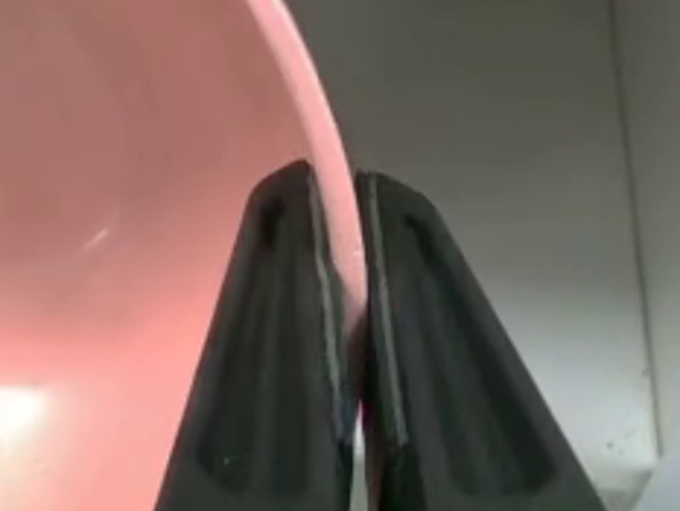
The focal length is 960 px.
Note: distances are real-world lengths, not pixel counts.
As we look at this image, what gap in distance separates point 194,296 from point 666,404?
0.258 m

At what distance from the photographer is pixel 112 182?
158 mm

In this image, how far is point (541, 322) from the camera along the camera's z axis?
0.399 m

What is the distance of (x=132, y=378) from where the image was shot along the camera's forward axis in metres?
0.158

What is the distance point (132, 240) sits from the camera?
0.159m

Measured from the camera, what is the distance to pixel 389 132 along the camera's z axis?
0.473m

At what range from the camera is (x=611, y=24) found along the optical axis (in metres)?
0.516

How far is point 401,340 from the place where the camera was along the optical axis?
9.0cm

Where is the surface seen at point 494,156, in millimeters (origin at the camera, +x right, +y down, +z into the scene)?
(73, -48, 460)

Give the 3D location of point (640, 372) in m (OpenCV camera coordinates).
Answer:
(0.116, 0.045, 0.383)

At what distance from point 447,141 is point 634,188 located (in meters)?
0.089

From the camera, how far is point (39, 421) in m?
0.165

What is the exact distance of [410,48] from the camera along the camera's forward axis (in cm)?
51.2

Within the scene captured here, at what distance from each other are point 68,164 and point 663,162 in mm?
290

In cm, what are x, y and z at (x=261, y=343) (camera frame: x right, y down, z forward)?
(-0.7, 0.8, 8.9)

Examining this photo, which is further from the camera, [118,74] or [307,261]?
[118,74]

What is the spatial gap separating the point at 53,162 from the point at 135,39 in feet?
0.102

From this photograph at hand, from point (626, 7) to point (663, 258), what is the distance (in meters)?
0.160

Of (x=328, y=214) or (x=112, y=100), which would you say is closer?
(x=328, y=214)

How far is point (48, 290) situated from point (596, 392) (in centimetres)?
26.3

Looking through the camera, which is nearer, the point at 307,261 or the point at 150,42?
the point at 307,261
